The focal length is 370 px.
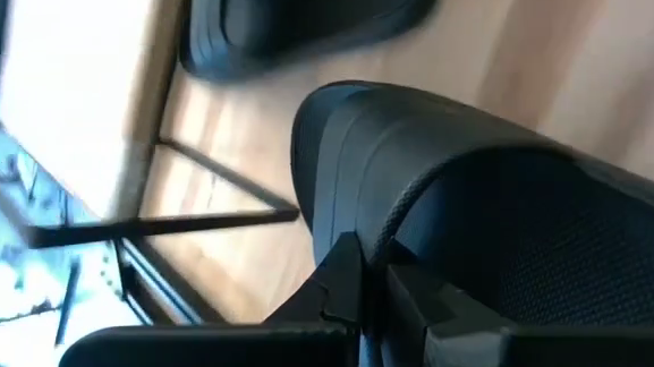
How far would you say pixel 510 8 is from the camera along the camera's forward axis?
0.212 m

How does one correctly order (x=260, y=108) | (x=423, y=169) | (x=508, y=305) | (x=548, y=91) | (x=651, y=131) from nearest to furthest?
1. (x=423, y=169)
2. (x=508, y=305)
3. (x=651, y=131)
4. (x=548, y=91)
5. (x=260, y=108)

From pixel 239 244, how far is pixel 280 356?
0.326 meters

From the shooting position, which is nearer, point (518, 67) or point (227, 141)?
point (518, 67)

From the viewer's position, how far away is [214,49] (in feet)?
1.172

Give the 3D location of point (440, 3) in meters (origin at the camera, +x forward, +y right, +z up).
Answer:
(0.237, 0.074, 0.117)

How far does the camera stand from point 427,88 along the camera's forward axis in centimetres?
24.2

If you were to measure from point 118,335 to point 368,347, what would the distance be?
0.067 meters

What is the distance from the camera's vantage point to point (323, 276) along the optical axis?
7.4 cm

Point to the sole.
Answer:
(348, 129)

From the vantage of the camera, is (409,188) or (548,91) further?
(548,91)

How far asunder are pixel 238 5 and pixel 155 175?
0.221 meters

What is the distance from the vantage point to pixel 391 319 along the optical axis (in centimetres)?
7.7

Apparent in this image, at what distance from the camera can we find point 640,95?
176 millimetres

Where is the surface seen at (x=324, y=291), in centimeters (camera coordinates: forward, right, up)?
(6.7, 0.0, -2.0)

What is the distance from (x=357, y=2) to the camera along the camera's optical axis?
10.44 inches

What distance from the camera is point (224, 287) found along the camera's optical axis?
0.360 metres

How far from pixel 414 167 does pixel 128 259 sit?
463 millimetres
